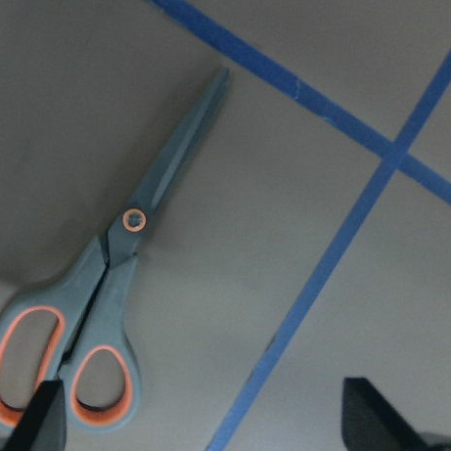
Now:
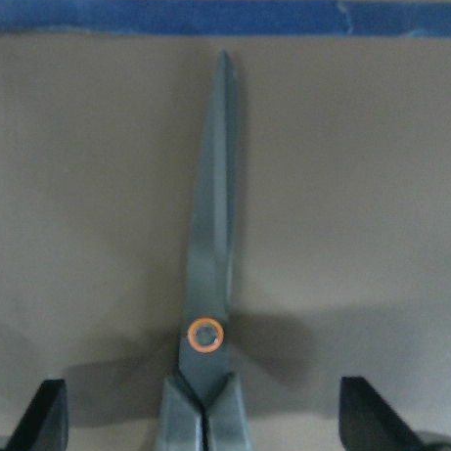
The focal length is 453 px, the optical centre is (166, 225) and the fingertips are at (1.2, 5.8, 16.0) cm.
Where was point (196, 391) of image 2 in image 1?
[111, 250]
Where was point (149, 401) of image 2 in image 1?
[79, 242]
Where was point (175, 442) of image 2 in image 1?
[83, 274]
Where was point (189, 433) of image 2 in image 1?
[94, 273]
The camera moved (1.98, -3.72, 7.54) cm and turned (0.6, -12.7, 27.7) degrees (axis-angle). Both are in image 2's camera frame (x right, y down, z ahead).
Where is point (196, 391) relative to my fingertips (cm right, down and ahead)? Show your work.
Same point in image 1: (111, 250)
Lens distortion: small
Corrected for the turn = (111, 250) rotated by (-0.6, 12.7, -27.7) degrees = (227, 253)
Parallax in y = 253 - 391 = -138 px
Pixels from centre = 253 - 225 = 28 px
Depth = (focal length * move down - pixels from centre * move ahead) / parallax = (453 * (-3.72) - 28 * 7.54) / (-138) = (-1685.16 - 211.12) / (-138) = -1896.28 / (-138) = 13.7 cm
Right of the camera = (x - centre x) * depth / focal length = (196 - 166) * 13.7 / 453 = 0.9 cm
Down from the camera = (y - centre y) * depth / focal length = (391 - 225) * 13.7 / 453 = 5.0 cm
Offset = (right, down, depth) - fingertips = (0.9, 5.0, 13.7) - (1.2, 5.8, 16.0) = (-0.3, -0.8, -2.3) cm
If I closed now, would that point be between the fingertips? yes
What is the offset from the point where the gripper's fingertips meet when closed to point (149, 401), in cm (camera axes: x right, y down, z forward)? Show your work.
Same point in image 1: (79, 242)
Lens distortion: small
Corrected for the turn = (79, 242) rotated by (-0.6, 12.7, -27.7) degrees = (195, 261)
Parallax in y = 261 - 401 = -140 px
Pixels from centre = 261 - 225 = 36 px
Depth = (focal length * move down - pixels from centre * move ahead) / parallax = (453 * (-3.72) - 36 * 7.54) / (-140) = (-1685.16 - 271.44) / (-140) = -1956.6 / (-140) = 14.0 cm
Right of the camera = (x - centre x) * depth / focal length = (149 - 166) * 14.0 / 453 = -0.5 cm
Down from the camera = (y - centre y) * depth / focal length = (401 - 225) * 14.0 / 453 = 5.4 cm
Offset = (right, down, depth) - fingertips = (-0.5, 5.4, 14.0) - (1.2, 5.8, 16.0) = (-1.7, -0.4, -2.0) cm
If I closed now, would that point be between the fingertips? yes
